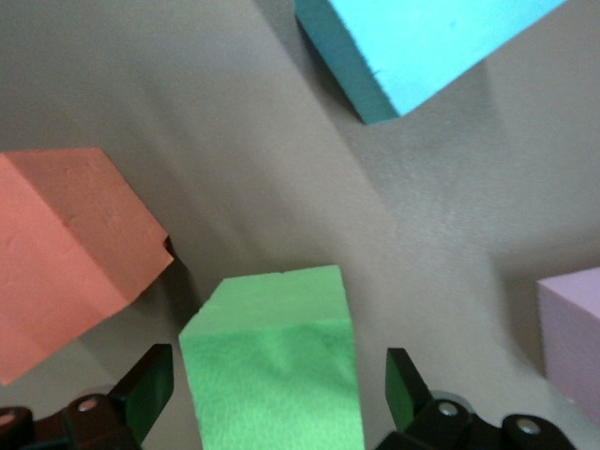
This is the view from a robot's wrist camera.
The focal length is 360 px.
Is point (148, 106) nearer the camera than point (134, 416), or is it the reverse?
A. point (148, 106) B. point (134, 416)
Answer: B
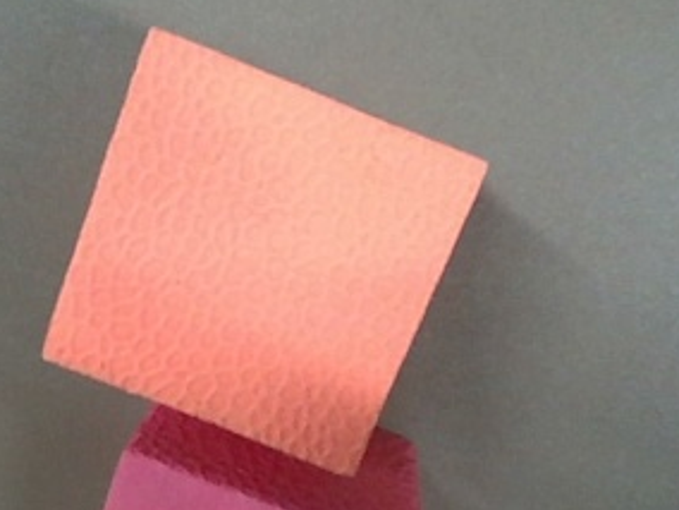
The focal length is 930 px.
Is point (285, 171) nearer the camera than point (572, 322), or is it the reverse?
A. point (285, 171) B. point (572, 322)
Answer: A
